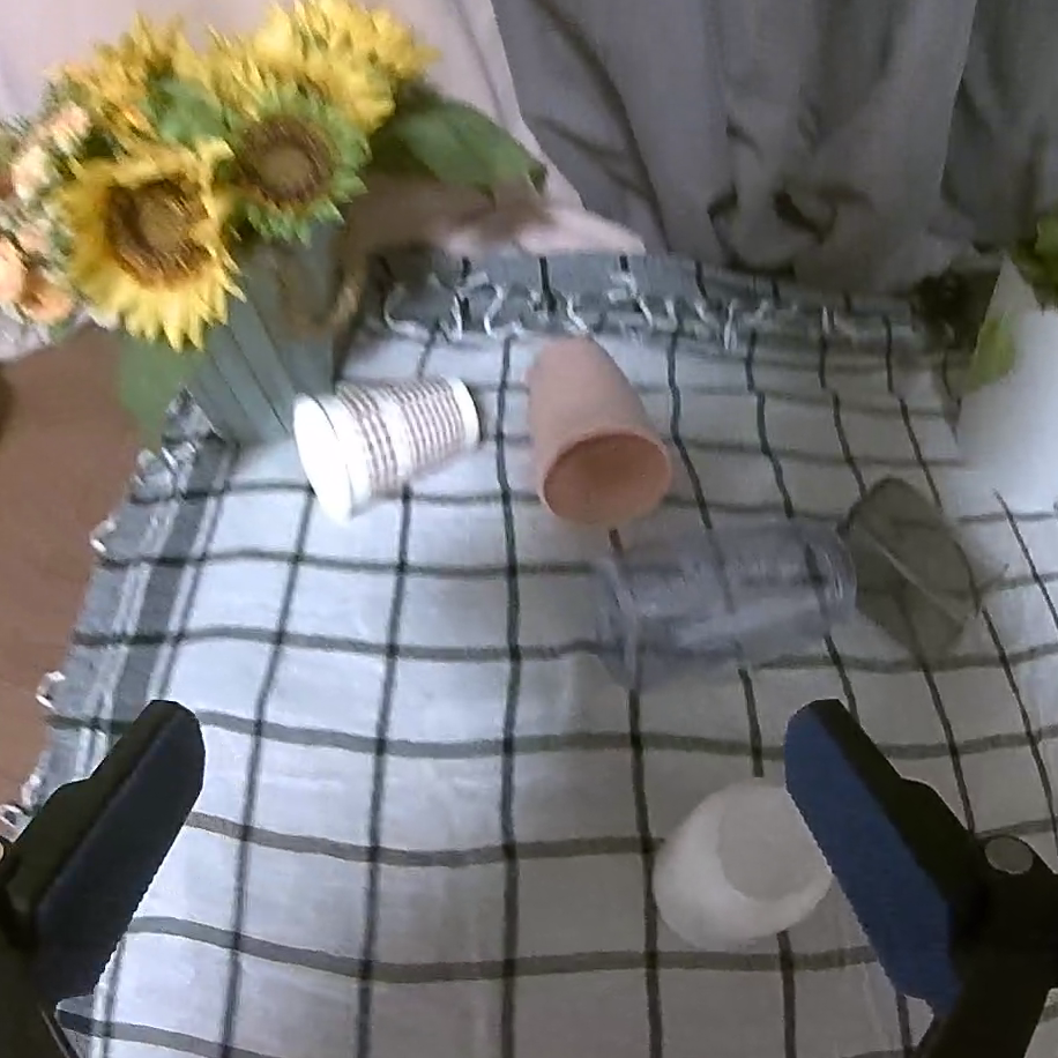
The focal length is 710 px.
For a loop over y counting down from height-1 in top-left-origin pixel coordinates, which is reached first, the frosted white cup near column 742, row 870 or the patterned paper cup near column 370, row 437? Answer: the frosted white cup
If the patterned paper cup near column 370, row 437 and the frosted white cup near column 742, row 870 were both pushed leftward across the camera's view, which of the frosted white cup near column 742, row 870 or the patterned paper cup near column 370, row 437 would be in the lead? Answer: the patterned paper cup
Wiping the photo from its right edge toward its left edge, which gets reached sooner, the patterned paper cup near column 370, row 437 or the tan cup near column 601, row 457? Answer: the tan cup
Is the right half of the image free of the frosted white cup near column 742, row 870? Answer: no
